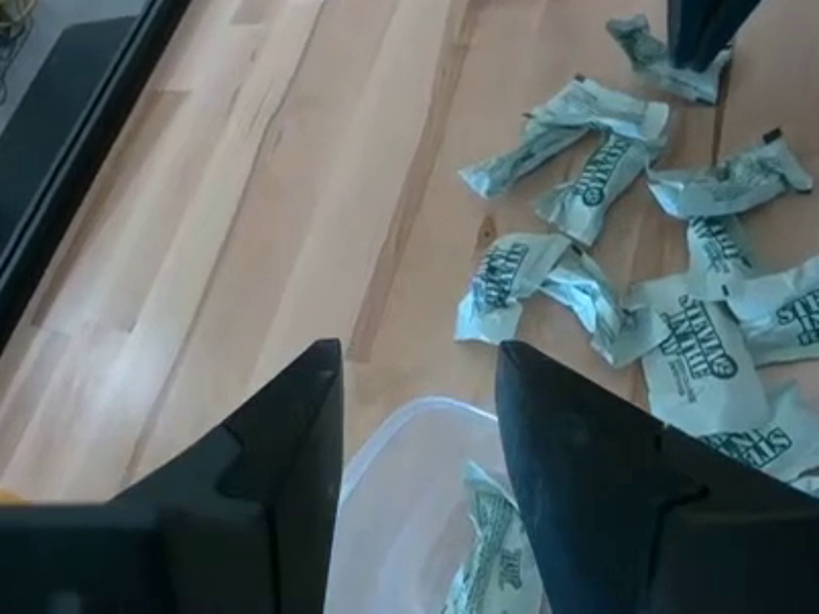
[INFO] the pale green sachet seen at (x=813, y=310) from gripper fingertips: 16 centimeters
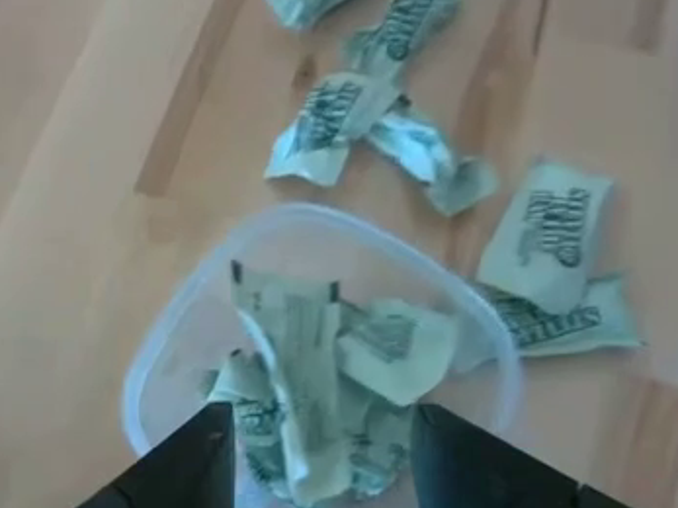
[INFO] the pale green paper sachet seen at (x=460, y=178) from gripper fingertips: 14 centimeters
